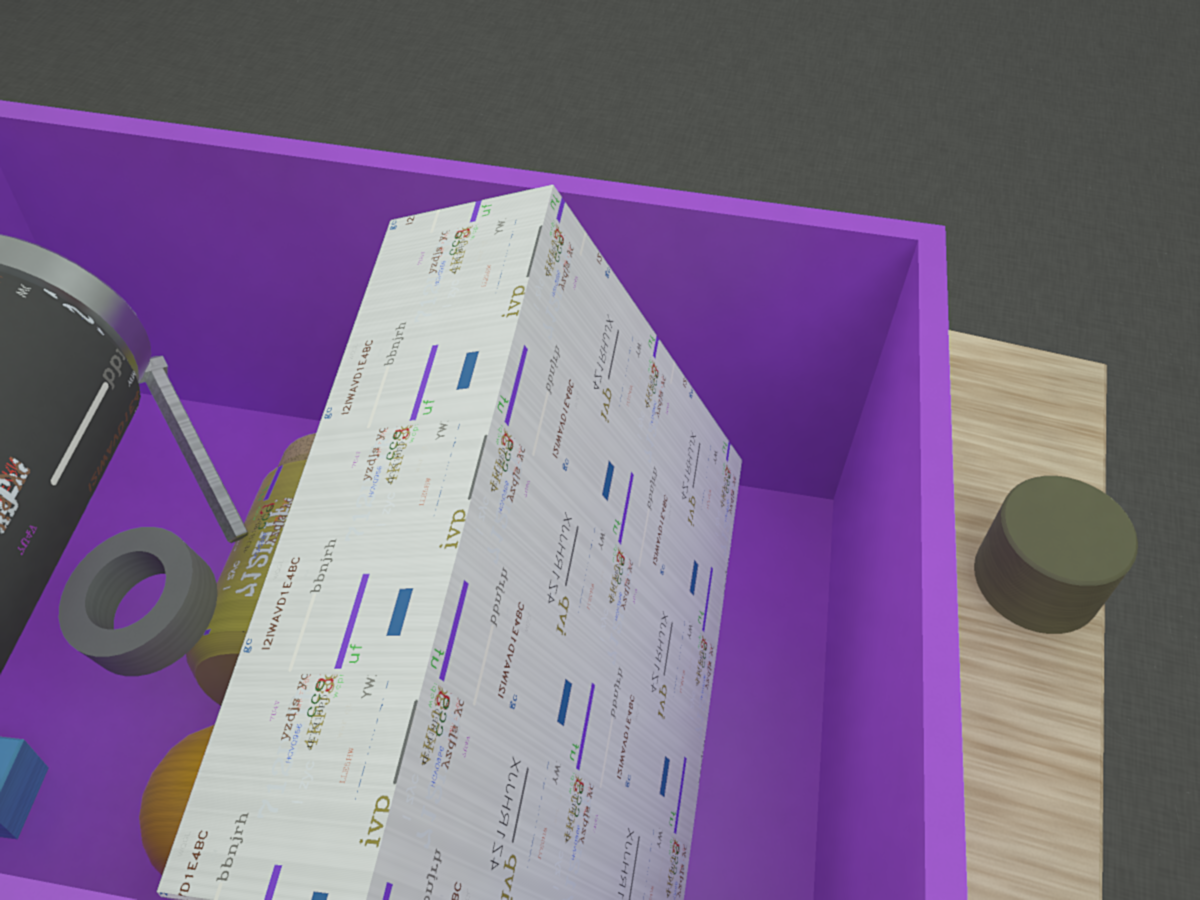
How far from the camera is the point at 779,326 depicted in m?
0.472

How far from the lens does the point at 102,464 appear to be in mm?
378

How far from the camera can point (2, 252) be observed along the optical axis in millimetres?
363

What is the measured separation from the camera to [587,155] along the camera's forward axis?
5.571 ft

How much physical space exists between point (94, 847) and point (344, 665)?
9.20 inches

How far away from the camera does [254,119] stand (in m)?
1.728

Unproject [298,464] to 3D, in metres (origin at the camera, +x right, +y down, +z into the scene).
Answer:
(-0.124, 0.006, 0.463)

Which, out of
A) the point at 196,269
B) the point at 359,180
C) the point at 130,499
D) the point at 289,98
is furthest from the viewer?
the point at 289,98

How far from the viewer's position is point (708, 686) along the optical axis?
1.358ft

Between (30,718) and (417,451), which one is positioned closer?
(417,451)

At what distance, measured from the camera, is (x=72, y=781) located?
456 mm

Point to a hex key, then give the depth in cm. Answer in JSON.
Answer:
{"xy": [193, 450], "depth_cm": 44.5}

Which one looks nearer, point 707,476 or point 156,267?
point 707,476

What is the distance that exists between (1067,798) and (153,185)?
45.9 cm

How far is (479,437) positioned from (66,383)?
15.0 cm

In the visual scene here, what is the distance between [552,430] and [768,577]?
9.02 inches

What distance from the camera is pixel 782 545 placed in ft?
1.766

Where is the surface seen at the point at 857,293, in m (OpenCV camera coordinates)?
(0.103, -0.063, 0.451)
